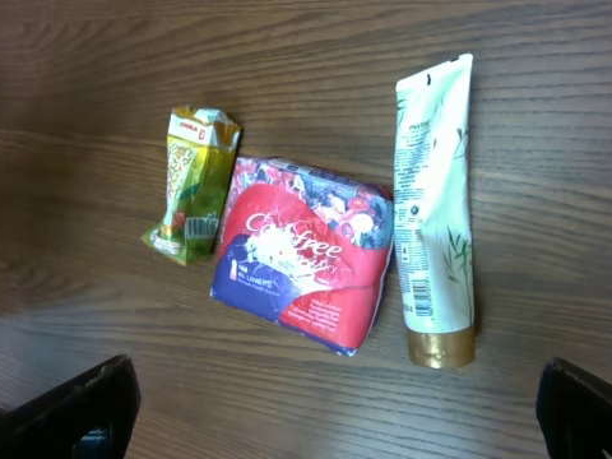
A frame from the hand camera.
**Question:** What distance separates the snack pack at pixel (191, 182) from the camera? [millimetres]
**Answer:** about 355 millimetres

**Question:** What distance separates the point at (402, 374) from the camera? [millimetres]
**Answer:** about 336 millimetres

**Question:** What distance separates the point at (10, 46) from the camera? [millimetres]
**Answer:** about 514 millimetres

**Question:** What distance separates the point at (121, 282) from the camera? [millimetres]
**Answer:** about 461 millimetres

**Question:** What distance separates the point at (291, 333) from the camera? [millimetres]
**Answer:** about 377 millimetres

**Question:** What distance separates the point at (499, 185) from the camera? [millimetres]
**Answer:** about 297 millimetres

